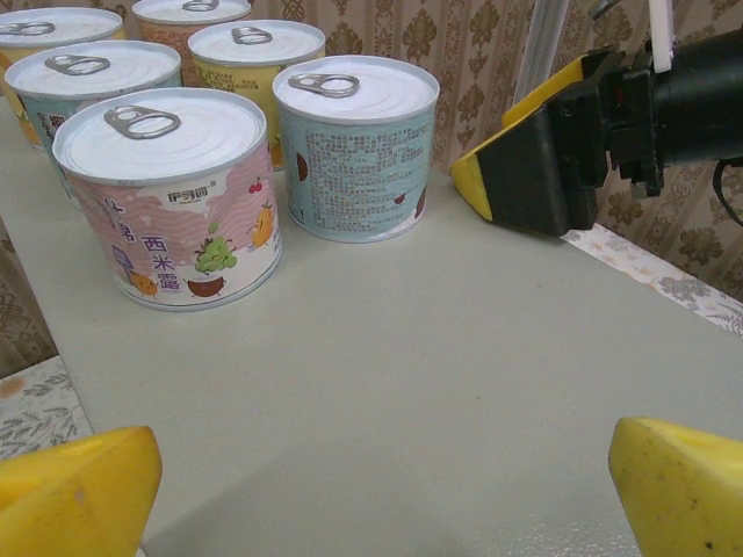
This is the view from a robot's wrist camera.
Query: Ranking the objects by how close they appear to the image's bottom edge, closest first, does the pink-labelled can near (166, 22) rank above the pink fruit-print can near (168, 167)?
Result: no
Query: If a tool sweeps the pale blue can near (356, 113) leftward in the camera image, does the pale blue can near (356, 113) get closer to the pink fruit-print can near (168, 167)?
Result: yes
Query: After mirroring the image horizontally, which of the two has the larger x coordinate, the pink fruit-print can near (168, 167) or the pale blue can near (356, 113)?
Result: the pink fruit-print can
